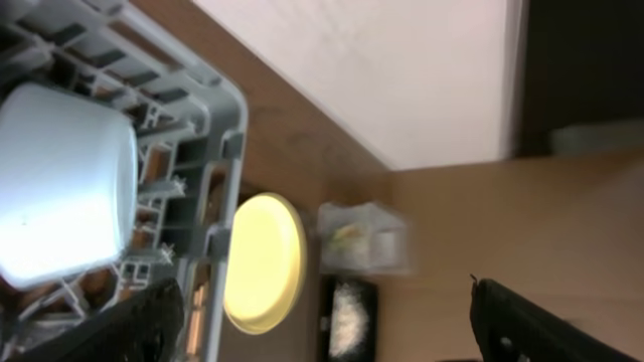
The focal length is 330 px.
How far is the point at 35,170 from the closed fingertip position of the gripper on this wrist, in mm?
160

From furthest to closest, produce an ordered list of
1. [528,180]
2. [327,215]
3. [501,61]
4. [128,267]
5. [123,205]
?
[528,180]
[327,215]
[501,61]
[128,267]
[123,205]

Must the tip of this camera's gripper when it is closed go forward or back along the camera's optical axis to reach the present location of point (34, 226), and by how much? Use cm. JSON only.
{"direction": "forward", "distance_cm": 6.6}

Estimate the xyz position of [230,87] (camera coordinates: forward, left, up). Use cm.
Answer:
(31.2, 8.9, 9.0)

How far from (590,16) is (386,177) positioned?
2.351 feet

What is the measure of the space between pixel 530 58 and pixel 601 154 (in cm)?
57.2

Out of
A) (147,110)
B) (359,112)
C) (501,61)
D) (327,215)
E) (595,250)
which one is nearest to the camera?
(147,110)

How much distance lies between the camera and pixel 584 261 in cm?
87.0

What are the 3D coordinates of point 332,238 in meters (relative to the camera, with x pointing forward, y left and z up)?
(0.665, -0.016, -0.116)

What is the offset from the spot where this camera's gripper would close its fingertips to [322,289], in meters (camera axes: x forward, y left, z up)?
(0.524, 0.003, -0.170)

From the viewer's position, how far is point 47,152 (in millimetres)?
163

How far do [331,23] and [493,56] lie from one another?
276 mm

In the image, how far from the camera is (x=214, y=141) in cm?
33.0

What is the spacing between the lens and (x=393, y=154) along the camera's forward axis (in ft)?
3.308

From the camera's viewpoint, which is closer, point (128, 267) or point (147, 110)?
point (128, 267)

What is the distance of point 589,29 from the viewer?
46.9 cm

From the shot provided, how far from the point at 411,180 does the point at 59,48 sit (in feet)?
3.377

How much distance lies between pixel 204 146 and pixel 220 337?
0.234 meters

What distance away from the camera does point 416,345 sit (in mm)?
1043

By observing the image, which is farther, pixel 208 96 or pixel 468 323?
pixel 468 323

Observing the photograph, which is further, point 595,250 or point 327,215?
point 595,250

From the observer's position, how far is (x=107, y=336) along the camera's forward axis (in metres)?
0.062

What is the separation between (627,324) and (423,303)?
0.503 meters

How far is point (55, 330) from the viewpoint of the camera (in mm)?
241

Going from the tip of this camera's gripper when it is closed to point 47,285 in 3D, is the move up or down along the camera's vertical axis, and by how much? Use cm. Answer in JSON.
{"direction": "down", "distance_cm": 4.3}

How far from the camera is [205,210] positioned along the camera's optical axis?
31.2 centimetres

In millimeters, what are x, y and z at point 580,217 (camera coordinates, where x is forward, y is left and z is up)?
(891, -704, -99)
